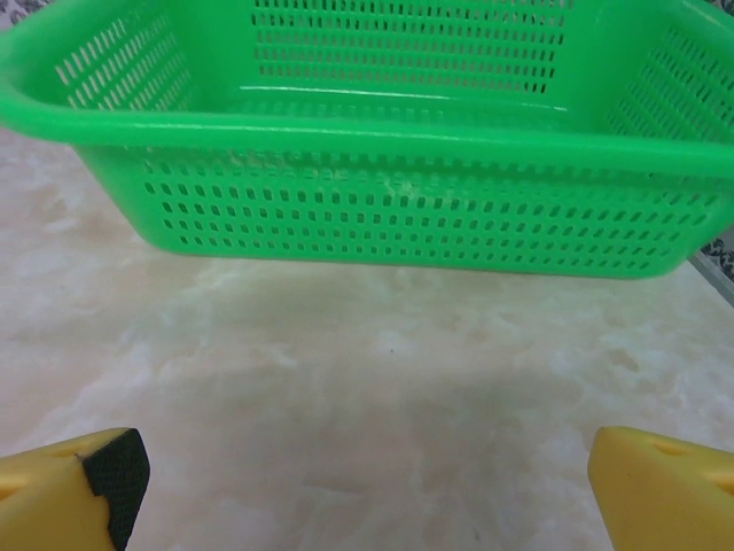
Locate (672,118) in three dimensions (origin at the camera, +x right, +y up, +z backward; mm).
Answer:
(190, 100, -277)

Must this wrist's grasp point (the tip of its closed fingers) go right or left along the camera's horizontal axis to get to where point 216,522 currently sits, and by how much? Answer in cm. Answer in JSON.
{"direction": "left", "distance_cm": 5.3}

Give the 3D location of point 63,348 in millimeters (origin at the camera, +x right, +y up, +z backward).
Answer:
(-136, -30, -200)

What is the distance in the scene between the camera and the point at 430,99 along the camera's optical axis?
1.223 ft

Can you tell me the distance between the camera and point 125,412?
18.1cm

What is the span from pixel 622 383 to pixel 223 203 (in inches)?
7.75

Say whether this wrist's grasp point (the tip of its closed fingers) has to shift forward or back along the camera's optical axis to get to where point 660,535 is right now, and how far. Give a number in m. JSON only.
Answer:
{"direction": "back", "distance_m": 0.020}

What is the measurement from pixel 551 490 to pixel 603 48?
323mm

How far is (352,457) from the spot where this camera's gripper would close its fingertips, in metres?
0.087

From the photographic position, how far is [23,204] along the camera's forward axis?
267mm

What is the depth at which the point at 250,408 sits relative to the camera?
0.608ft

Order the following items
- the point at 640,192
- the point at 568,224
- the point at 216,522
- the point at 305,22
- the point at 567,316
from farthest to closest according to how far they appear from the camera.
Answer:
the point at 305,22 > the point at 567,316 > the point at 568,224 > the point at 640,192 > the point at 216,522

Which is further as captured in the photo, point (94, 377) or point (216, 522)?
point (94, 377)

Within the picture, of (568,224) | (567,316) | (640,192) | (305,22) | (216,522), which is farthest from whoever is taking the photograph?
(305,22)

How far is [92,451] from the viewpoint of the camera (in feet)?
0.260

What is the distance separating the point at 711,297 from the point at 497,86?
8.85 inches

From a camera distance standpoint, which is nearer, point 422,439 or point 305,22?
point 422,439

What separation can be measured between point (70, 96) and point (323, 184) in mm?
128

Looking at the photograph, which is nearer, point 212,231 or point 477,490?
point 477,490

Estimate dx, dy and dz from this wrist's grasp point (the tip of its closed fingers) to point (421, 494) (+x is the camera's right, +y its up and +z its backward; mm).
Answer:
(19, -43, -72)

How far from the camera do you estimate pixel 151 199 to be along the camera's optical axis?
0.198m

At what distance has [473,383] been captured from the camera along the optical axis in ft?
0.652

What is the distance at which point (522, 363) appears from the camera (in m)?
0.208

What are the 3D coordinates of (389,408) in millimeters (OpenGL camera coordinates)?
(9, -53, -189)

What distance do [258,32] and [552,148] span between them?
28.1cm

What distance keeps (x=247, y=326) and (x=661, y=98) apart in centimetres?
29.4

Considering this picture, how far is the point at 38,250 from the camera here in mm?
241
